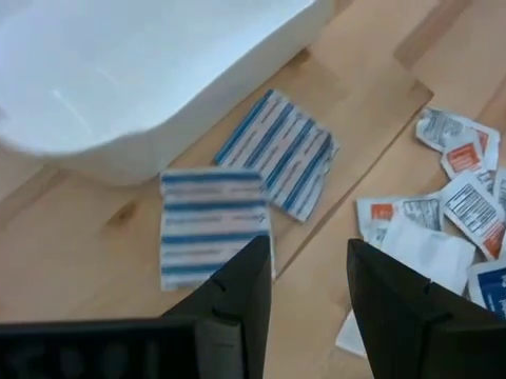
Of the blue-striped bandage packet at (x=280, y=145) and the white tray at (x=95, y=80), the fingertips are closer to the blue-striped bandage packet.
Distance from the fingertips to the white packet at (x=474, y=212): 16 cm.
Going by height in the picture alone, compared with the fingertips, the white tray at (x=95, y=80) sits higher.
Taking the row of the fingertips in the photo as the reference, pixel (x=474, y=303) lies below it.
